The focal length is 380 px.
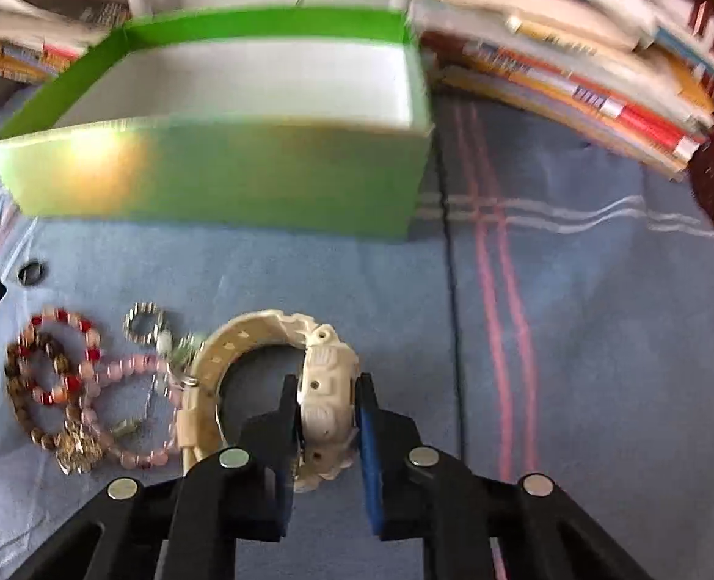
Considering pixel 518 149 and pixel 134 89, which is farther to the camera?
pixel 134 89

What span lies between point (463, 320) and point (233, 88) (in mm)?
276

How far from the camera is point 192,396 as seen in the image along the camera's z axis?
0.12 metres

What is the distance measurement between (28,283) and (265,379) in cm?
17.3

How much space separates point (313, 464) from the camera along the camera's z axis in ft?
0.34

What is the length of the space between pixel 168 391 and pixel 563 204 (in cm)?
26.7

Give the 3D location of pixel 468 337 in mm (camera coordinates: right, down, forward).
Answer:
(54, 23, 177)

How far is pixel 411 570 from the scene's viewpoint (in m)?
0.12

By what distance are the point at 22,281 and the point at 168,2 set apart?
1.566 ft

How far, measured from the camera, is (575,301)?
0.624 ft

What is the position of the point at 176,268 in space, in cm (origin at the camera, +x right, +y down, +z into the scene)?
(-9.7, -1.2, 18.7)

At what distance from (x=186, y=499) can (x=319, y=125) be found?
0.14 metres

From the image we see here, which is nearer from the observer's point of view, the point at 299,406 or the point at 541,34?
the point at 299,406

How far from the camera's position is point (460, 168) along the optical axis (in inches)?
9.68

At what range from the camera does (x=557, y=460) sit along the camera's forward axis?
14.3cm

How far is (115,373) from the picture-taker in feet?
0.49

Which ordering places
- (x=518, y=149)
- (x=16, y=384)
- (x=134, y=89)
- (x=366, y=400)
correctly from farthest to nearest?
(x=134, y=89), (x=518, y=149), (x=16, y=384), (x=366, y=400)

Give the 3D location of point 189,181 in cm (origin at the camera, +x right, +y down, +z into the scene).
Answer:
(-8.5, -5.6, 17.2)

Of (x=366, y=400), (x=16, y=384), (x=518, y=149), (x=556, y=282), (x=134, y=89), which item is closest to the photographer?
(x=366, y=400)

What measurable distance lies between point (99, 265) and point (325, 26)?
261mm

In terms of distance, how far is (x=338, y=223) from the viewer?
0.20 metres

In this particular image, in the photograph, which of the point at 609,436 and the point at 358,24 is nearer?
the point at 609,436

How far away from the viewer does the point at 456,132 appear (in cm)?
26.6
